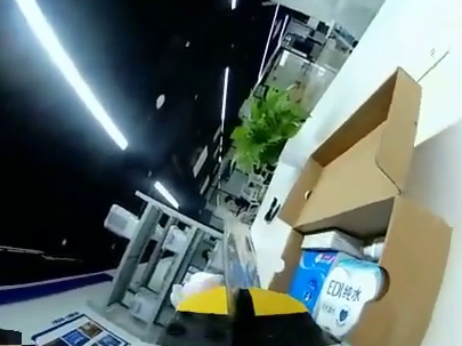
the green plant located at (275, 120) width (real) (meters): 0.179
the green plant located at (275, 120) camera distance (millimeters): 861
